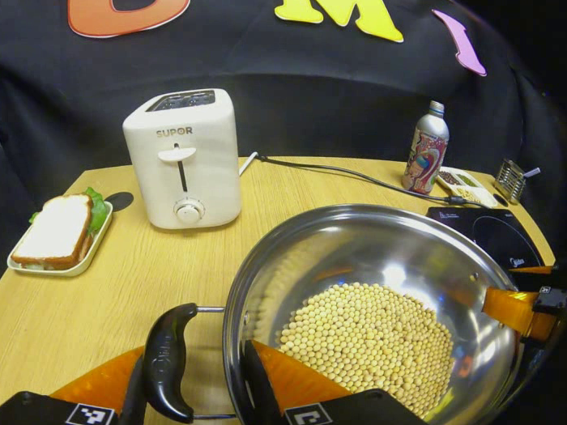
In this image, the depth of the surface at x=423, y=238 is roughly 220 mm.
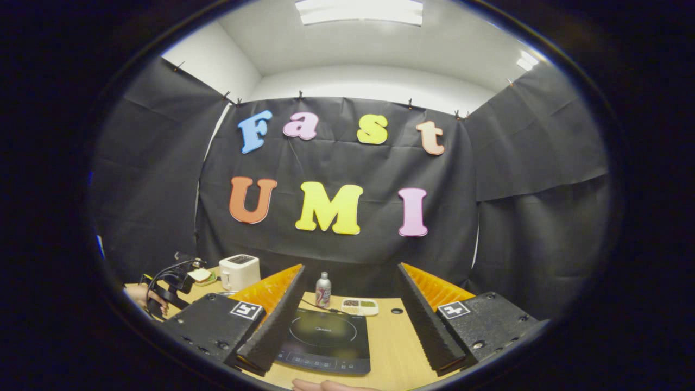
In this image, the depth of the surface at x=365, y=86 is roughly 1690 mm.
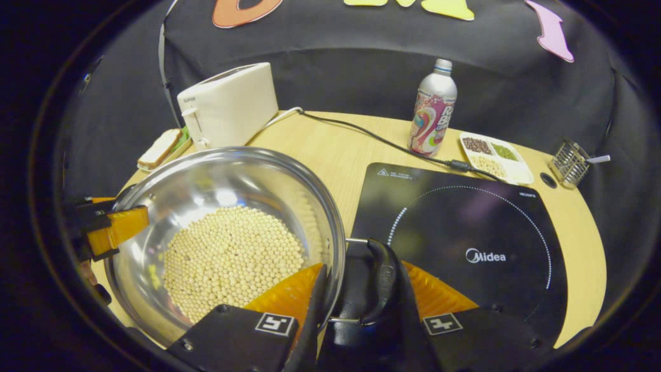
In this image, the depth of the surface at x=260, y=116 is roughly 423 mm.
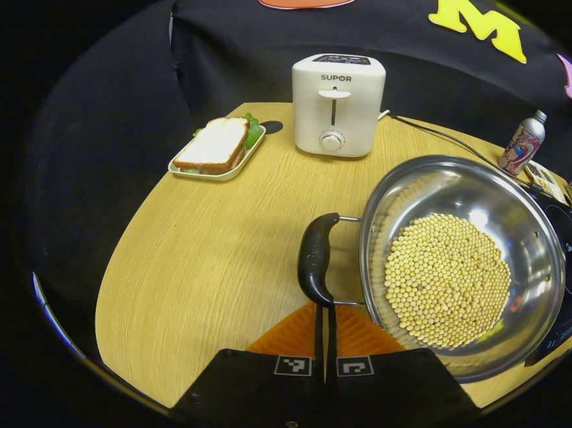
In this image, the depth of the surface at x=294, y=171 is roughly 270 mm.
